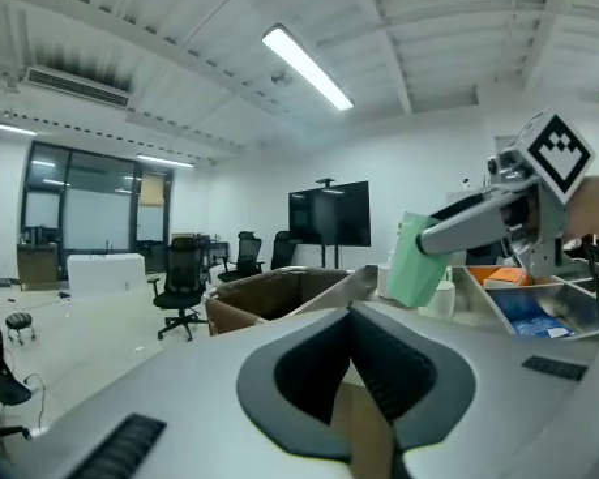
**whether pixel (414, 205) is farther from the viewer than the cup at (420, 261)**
yes

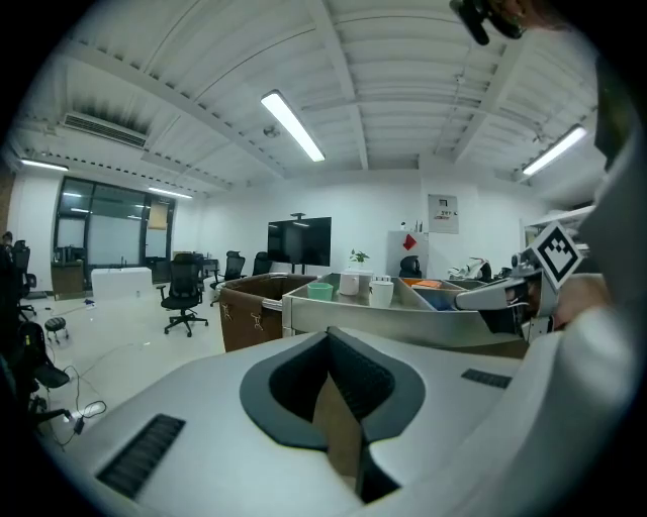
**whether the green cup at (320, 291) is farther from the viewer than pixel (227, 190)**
no

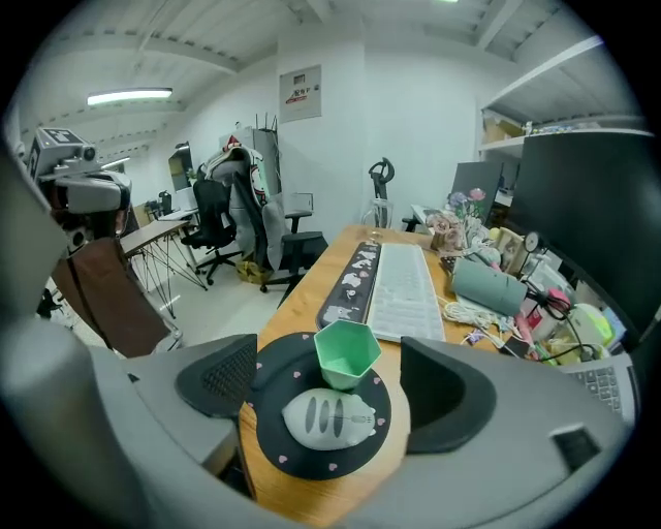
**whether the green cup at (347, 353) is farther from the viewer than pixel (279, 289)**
no

